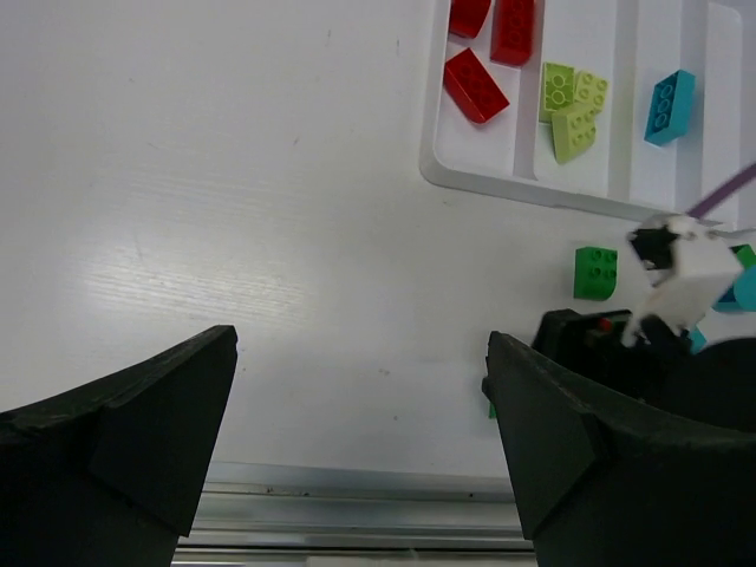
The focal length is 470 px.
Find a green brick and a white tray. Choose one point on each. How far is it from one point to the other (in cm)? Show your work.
Green brick: pixel (594, 262), depth ≈ 42.7 cm
White tray: pixel (631, 41), depth ≈ 47.2 cm
Gap in the image plane ≈ 23.8 cm
Depth gap = 47.2 - 42.7 = 4.5 cm
Distance = √(gap in the image plane² + depth gap²) = √(23.8² + 4.5²) = 24.2 cm
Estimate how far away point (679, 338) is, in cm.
26.1
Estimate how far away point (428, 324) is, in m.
0.41
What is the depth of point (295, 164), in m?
0.40
